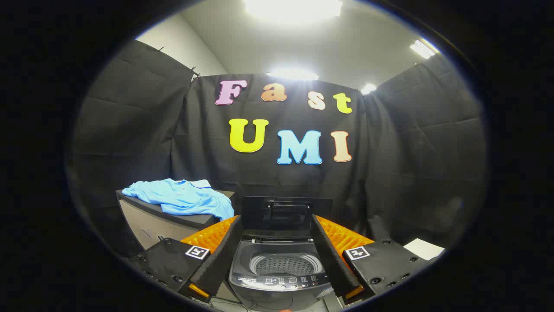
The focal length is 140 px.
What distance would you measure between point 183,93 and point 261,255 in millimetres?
1475

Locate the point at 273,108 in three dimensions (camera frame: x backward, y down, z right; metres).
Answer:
(-1.133, -0.524, -0.063)

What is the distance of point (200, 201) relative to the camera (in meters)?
0.330

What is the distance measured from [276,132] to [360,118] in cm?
80.7

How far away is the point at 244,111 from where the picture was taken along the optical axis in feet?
3.661

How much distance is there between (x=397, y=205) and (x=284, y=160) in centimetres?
97.9

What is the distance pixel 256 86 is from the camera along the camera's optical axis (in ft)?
3.735

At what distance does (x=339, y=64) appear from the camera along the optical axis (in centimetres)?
174.2

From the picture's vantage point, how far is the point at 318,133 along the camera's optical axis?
1109 mm

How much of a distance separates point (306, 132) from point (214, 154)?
76.2 cm

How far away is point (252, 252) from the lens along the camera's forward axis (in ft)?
1.471

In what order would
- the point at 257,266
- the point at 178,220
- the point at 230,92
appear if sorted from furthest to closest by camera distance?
the point at 230,92
the point at 257,266
the point at 178,220

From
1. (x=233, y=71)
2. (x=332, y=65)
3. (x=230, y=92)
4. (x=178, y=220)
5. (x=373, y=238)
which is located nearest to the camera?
(x=178, y=220)

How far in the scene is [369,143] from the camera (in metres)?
1.061

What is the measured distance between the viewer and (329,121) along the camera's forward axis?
3.695ft

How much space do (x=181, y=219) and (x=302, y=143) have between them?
0.994m

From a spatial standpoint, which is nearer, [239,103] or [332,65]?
[239,103]

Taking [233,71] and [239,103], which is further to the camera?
[233,71]

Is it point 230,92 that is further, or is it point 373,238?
point 230,92

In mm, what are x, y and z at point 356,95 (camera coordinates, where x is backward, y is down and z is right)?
(-1197, -806, 805)

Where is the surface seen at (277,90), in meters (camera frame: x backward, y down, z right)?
(-1.150, -0.756, -0.036)

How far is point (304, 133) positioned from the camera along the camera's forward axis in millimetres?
1110

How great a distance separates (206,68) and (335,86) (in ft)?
6.038
